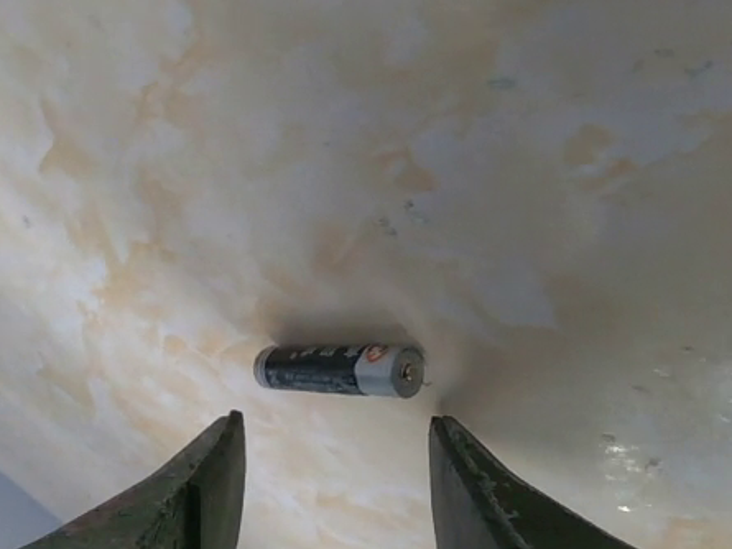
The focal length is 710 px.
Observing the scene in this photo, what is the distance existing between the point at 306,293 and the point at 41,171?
72mm

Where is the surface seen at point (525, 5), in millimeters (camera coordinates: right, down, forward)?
(17, -29, 80)

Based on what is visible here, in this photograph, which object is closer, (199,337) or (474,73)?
(474,73)

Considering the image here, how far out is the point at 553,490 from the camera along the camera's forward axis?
147 mm

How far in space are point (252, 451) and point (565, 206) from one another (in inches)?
6.12

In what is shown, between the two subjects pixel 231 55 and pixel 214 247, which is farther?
pixel 214 247

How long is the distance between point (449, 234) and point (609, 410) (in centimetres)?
4.2

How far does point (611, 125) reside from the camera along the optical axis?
0.085 metres

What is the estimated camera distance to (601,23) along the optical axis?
77 mm

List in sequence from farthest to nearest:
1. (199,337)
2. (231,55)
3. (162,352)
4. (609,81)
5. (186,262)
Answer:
(162,352), (199,337), (186,262), (231,55), (609,81)

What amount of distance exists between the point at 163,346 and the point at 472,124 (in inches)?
5.23

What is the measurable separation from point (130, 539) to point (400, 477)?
11.0cm

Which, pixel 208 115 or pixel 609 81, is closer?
pixel 609 81

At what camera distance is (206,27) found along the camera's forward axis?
0.351ft

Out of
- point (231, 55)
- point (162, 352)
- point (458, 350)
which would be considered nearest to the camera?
point (231, 55)

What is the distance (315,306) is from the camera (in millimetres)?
145

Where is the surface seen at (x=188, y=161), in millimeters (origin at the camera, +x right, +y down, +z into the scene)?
(-33, -21, 132)

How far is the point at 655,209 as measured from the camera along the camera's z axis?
8.9 centimetres

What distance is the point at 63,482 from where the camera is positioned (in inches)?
17.15

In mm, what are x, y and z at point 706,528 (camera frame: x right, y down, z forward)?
(63, 47, 129)

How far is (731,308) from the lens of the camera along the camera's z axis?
0.093m

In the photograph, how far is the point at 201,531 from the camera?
0.311 ft

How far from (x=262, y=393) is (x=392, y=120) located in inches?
4.18
